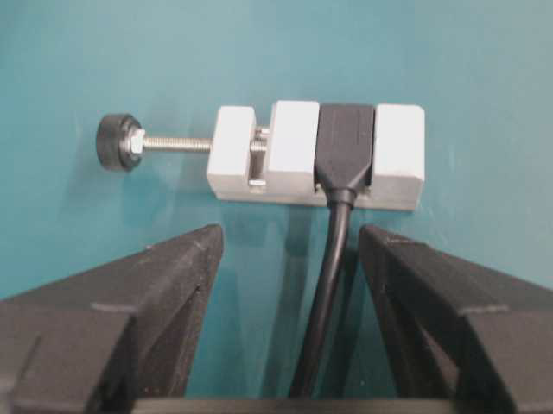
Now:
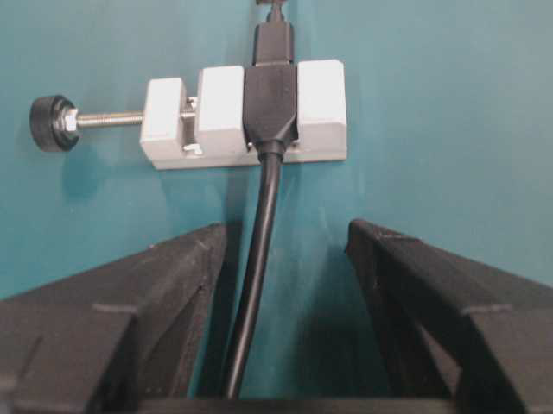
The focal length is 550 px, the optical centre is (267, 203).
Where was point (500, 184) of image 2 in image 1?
out of view
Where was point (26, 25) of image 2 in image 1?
out of view
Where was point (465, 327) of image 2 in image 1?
on the gripper
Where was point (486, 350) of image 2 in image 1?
on the gripper
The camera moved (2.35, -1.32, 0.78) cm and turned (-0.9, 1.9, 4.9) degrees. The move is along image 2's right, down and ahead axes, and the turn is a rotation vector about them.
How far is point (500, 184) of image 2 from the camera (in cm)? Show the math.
In image 1: out of view, so can't triangulate
Depth by eye ≈ 15.6 cm
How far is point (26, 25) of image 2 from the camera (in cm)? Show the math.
In image 1: out of view, so can't triangulate
Depth by eye ≈ 20.5 cm
